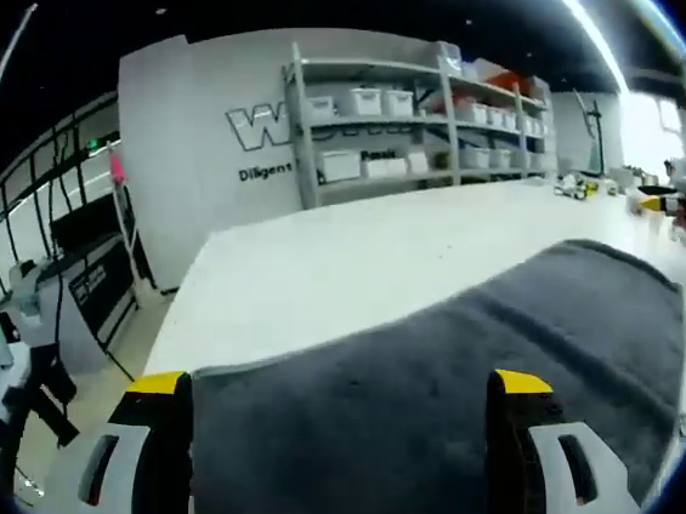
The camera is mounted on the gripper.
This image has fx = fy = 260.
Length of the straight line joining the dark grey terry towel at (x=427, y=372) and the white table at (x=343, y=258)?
The distance is about 29.3 cm.
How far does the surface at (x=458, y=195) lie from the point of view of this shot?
The camera is 90.0 cm from the surface at (x=458, y=195).
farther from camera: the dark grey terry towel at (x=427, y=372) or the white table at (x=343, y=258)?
The white table lies farther out.
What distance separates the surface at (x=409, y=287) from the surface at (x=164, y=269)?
That's roughly 254.0 cm.
